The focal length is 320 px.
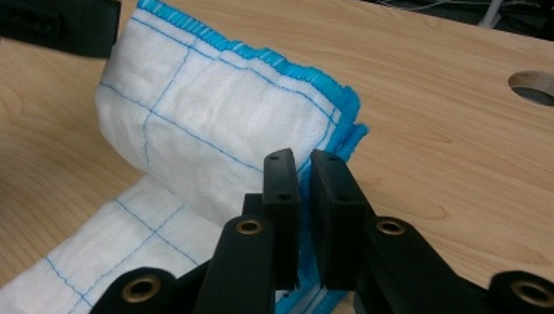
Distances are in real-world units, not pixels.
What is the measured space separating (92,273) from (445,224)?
0.200 meters

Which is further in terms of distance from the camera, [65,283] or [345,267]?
[65,283]

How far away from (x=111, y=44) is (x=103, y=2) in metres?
0.017

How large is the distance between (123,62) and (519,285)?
5.73 inches

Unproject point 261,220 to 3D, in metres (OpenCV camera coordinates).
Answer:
(-0.003, 0.014, 0.071)

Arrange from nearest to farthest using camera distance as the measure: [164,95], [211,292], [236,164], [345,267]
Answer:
[211,292]
[345,267]
[236,164]
[164,95]

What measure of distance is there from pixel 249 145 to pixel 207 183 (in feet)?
0.080

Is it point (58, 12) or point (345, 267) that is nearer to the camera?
point (345, 267)

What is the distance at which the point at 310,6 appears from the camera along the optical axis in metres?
0.398

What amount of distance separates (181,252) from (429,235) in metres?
0.140

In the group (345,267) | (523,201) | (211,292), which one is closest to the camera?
(211,292)

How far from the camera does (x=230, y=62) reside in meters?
0.119

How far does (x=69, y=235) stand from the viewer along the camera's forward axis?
19.1 centimetres

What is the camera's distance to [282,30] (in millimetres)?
358

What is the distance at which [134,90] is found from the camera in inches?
5.12

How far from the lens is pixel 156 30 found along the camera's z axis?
0.433 feet

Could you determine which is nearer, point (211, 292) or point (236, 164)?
point (211, 292)

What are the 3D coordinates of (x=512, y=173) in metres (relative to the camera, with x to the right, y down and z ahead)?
(0.152, 0.011, 0.209)

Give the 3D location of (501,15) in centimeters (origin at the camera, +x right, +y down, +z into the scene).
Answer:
(110.9, -69.9, 161.3)

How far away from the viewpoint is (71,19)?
0.132 m

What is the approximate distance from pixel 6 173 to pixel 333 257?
0.263 m

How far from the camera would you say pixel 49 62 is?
0.336 m

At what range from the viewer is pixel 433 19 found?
0.357m
